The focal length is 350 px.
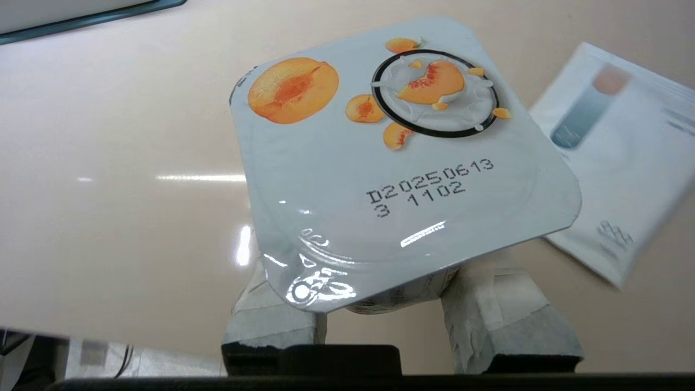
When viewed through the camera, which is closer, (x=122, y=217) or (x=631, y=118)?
(x=631, y=118)

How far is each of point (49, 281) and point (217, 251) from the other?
0.165m

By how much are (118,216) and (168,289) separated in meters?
0.082

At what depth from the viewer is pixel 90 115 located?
0.327 metres

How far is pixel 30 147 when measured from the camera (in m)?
0.338

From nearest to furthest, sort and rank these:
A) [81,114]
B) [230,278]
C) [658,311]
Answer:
1. [658,311]
2. [230,278]
3. [81,114]

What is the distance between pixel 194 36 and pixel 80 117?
0.441 ft

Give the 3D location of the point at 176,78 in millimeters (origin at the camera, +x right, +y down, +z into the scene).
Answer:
(-152, -105, 311)

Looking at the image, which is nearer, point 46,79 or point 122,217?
point 122,217

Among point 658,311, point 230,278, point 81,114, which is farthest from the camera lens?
point 81,114

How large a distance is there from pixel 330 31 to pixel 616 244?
246 mm

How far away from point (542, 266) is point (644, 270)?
5.3 cm

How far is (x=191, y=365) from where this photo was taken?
254 mm

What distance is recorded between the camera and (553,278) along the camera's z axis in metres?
0.210

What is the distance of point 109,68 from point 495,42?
1.124 ft

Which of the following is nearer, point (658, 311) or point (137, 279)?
point (658, 311)

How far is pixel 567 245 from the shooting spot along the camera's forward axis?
205 mm

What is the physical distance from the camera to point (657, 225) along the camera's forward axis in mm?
196

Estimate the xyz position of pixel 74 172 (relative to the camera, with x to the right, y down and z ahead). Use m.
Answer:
(-0.250, -0.022, 0.318)

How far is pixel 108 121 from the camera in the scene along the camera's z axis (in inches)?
12.60

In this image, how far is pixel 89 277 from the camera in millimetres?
291

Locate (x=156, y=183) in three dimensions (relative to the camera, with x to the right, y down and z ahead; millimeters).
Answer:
(-160, -11, 293)

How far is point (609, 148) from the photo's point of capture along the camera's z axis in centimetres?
21.0
